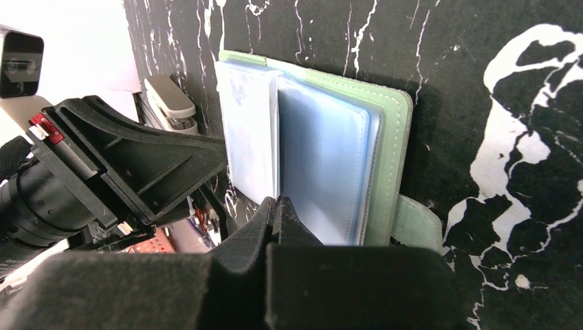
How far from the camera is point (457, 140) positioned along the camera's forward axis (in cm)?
9.7

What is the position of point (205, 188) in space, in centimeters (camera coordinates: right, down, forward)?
(-11.0, 2.6, 38.0)

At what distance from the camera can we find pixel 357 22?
11.6 cm

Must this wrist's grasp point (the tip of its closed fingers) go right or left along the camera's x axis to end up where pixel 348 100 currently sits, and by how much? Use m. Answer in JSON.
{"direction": "right", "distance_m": 0.031}

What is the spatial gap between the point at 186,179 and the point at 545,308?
0.22m

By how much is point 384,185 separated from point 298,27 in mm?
88

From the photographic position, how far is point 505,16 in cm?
7.7

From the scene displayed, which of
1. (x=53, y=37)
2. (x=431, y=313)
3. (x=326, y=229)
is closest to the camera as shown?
(x=431, y=313)

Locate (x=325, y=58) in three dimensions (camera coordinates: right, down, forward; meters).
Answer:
(0.015, -0.050, 0.136)

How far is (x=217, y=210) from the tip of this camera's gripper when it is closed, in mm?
219

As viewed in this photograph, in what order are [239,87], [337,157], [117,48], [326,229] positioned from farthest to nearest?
[117,48] > [239,87] > [326,229] > [337,157]

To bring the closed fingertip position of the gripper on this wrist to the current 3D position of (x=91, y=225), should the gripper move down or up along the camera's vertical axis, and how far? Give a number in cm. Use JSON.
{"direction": "down", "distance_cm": 4.5}

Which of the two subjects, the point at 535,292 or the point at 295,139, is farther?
the point at 295,139

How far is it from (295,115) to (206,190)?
10.16 inches

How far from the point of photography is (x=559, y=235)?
0.267 feet

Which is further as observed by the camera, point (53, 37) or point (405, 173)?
point (53, 37)

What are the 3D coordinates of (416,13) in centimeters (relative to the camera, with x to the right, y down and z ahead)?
(4.1, -5.0, 9.6)

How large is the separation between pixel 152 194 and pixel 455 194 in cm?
20.5

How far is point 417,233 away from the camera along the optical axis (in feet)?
0.39

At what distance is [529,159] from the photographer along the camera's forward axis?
0.269 ft

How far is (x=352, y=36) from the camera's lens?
0.394 feet

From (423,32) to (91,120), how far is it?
20.5cm

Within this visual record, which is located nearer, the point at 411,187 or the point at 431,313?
the point at 431,313

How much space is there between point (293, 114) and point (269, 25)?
2.15 inches

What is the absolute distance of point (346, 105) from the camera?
0.12 m

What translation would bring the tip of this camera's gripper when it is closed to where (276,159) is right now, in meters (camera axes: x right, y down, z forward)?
(-0.001, -0.022, 0.023)

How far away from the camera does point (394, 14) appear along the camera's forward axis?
0.337ft
